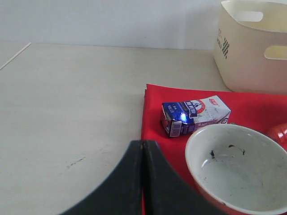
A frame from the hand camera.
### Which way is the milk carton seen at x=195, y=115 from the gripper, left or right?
right

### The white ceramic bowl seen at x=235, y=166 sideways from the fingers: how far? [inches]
5.0 in right

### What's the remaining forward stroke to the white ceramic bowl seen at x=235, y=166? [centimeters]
15.6 cm

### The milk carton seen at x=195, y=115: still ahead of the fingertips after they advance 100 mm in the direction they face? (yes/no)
yes

